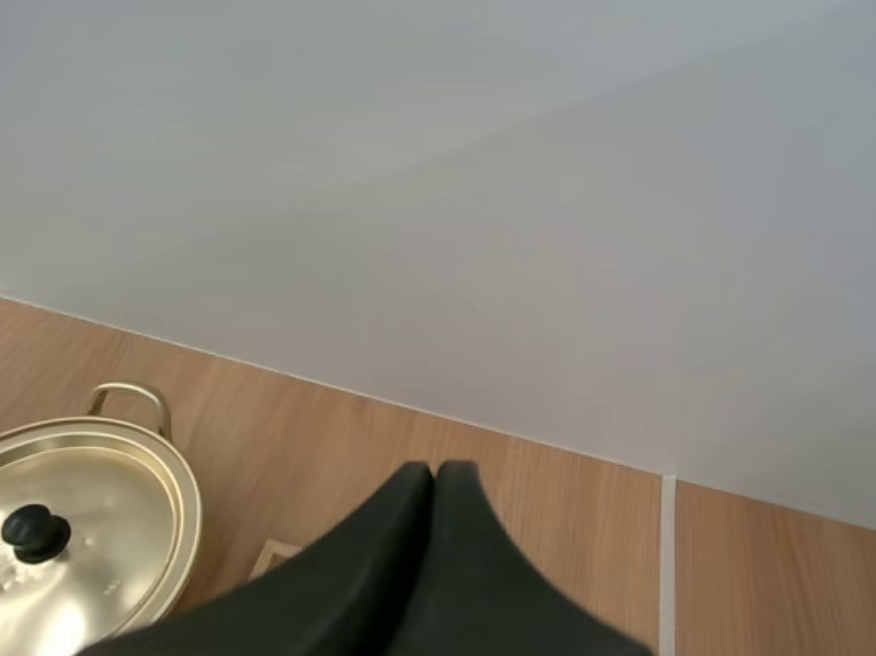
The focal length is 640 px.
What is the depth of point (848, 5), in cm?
27.6
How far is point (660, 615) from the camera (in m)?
0.473
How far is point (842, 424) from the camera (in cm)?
46.9
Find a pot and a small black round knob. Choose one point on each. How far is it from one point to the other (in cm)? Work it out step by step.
Pot: pixel (89, 505), depth ≈ 38.3 cm
Small black round knob: pixel (38, 534), depth ≈ 34.4 cm
Gap across the image ≈ 0.5 cm
Depth gap = 38.3 - 34.4 = 3.9 cm
Straight-line distance = √(gap across the image² + depth gap²) = √(0.5² + 3.9²) = 3.9 cm
